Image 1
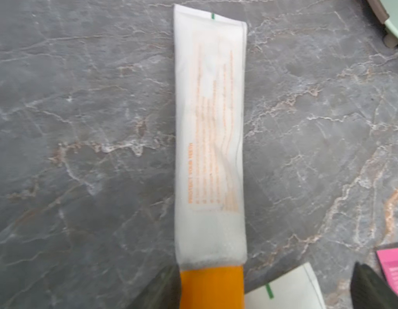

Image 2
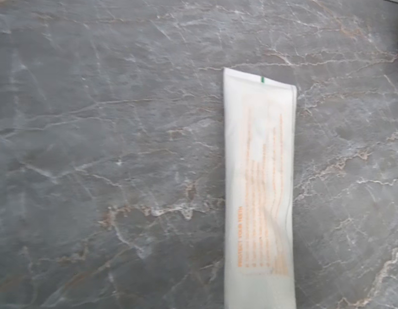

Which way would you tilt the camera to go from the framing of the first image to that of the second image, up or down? up
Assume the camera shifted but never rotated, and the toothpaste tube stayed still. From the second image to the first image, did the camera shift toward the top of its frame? no
